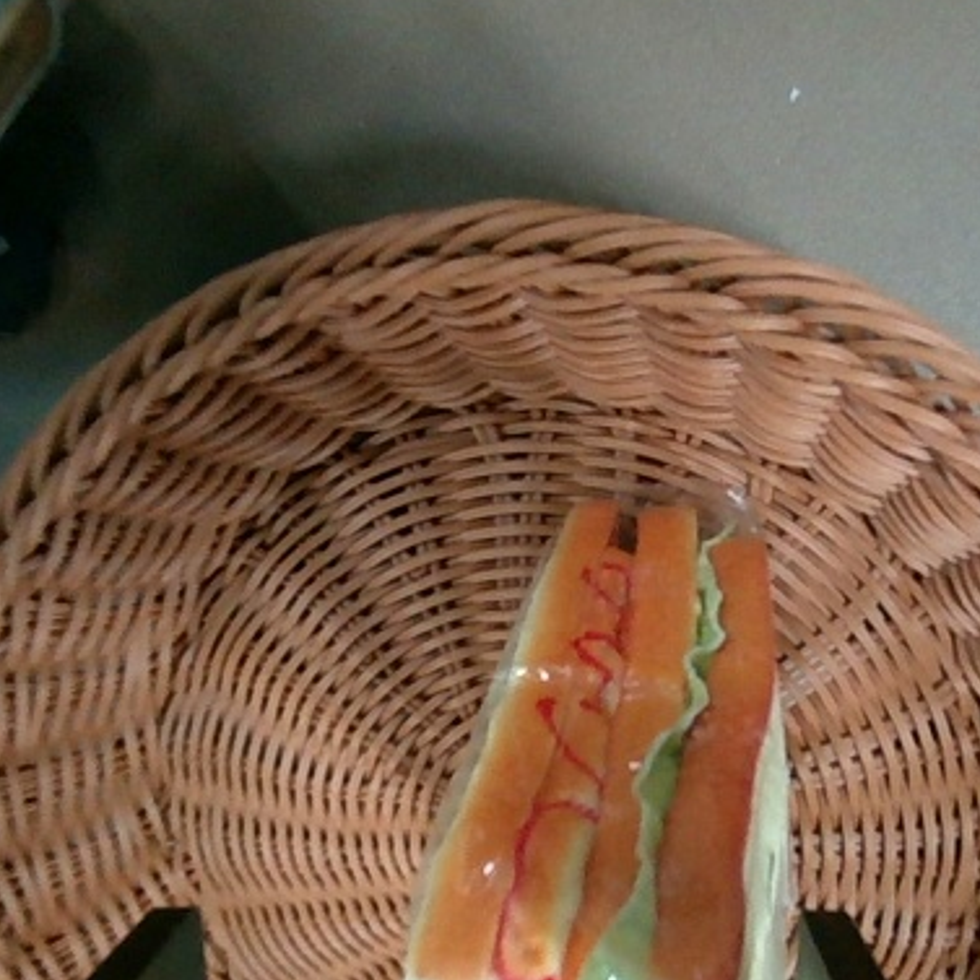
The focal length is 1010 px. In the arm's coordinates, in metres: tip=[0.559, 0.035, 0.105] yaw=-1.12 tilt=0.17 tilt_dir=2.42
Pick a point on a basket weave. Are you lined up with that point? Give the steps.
Basket weave: pixel (240, 588)
Where the gripper would land: (509, 926)
Error right in the picture ≈ -0.090 m
Error up in the picture ≈ 0.034 m
Picture right, in the arm's axes = (cos(yaw), sin(yaw)) = (cos(-1.12), sin(-1.12)) = (0.436, -0.900)
Picture up, in the arm's axes = (-sin(yaw), cos(yaw)) = (0.900, 0.436)
Move = error right × picture right + error up × picture up = -0.090 × (0.436, -0.900) + 0.034 × (0.900, 0.436) = (-0.009, 0.096) m
Target = tip + move = (0.559, 0.035) + (-0.009, 0.096) = (0.550, 0.131) m
Distance to move = √((-0.009)² + 0.096²) = 0.096 m
Lined up (within 0.02 m)? 0.096 ≥ 0.02, so no
